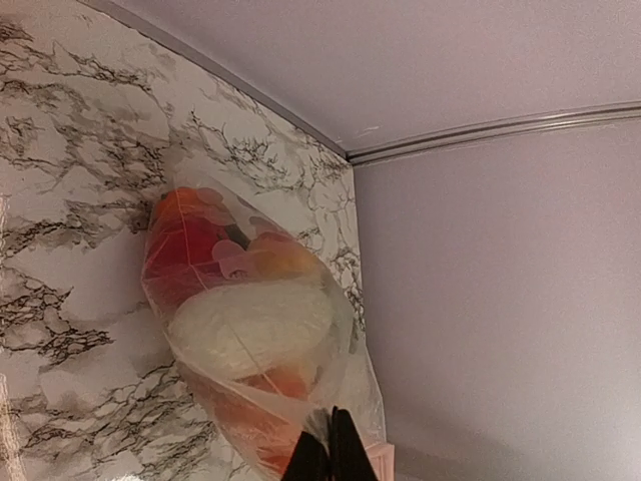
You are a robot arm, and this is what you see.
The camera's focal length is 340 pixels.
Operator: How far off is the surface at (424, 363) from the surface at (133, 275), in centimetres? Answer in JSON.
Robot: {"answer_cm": 61.5}
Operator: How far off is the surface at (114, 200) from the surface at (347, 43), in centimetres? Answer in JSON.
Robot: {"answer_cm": 35.4}
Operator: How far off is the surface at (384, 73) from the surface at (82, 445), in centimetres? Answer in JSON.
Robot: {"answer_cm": 59.8}
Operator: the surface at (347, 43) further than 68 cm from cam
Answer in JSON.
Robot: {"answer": false}
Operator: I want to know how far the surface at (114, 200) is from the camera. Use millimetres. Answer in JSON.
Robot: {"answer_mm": 264}
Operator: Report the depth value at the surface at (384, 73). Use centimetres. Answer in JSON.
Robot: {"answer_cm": 48.2}
